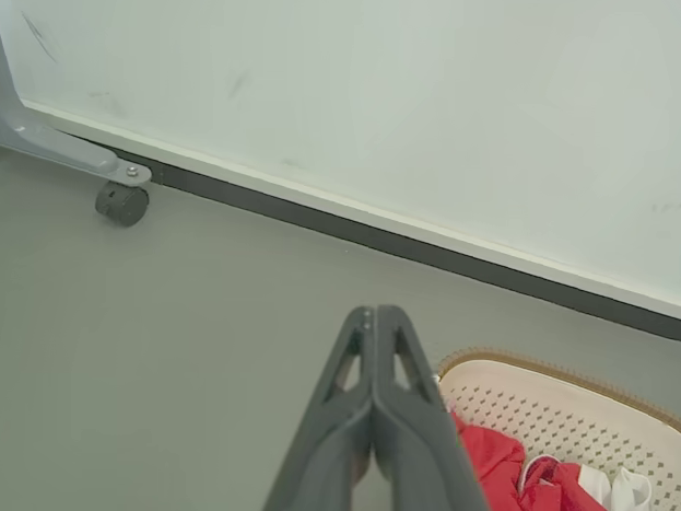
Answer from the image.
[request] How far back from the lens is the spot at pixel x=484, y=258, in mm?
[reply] The depth is 759 mm.
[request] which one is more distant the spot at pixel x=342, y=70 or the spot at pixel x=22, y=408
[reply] That would be the spot at pixel x=342, y=70.
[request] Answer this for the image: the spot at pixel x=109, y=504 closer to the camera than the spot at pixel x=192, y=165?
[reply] yes
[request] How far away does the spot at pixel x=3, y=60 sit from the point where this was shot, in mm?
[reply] Looks like 660 mm.
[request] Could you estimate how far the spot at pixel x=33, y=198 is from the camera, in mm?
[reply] Depth: 727 mm.
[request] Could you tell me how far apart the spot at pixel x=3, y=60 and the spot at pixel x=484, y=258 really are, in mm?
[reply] Close to 660 mm.
